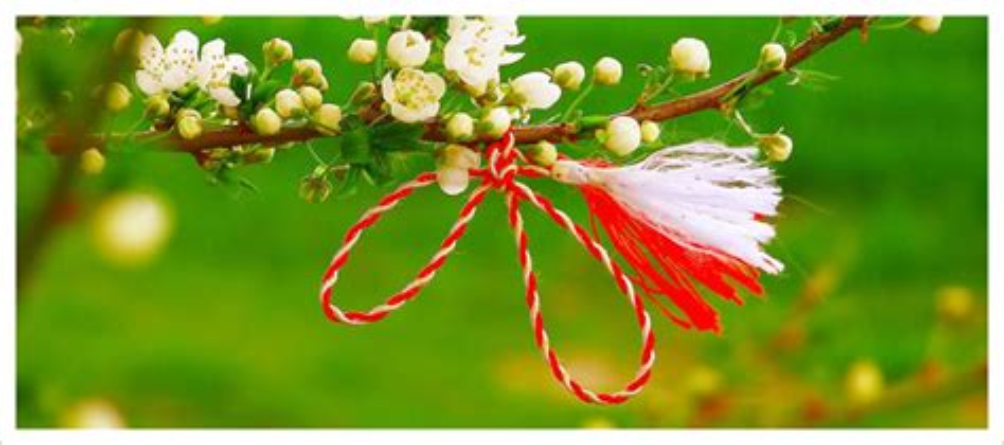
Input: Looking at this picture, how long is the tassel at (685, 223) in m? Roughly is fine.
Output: 0.06 meters
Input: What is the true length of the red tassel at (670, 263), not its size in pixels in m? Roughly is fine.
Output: 0.05 meters
